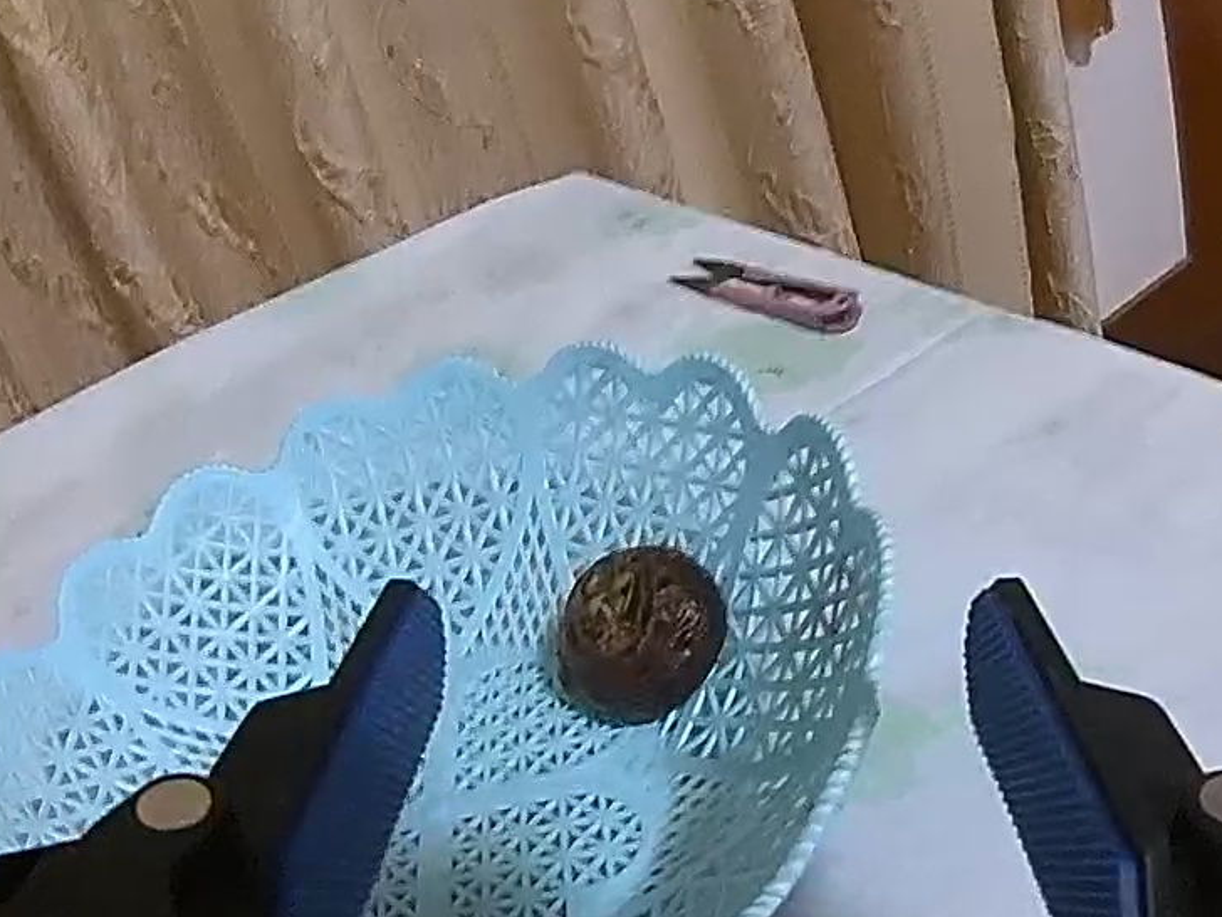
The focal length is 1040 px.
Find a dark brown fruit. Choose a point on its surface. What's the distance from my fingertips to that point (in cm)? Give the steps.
Where the fingertips would meet: at (704, 626), depth: about 12.9 cm
Dark brown fruit: at (637, 645), depth: about 20.5 cm
Ahead = object depth - fingertip depth = 20.5 - 12.9 = 7.6 cm
Right of the fingertips: about -1.3 cm
Down from the fingertips: about 2.6 cm
Straight-line distance = sqrt(ahead^2 + right^2 + down^2) = sqrt(7.6^2 + (-1.3)^2 + 2.6^2) = 8.1 cm
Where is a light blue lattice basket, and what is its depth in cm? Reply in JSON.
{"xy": [571, 872], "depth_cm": 18.5}
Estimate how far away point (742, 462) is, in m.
0.227
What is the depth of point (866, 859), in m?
0.174
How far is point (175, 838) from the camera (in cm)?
6.8
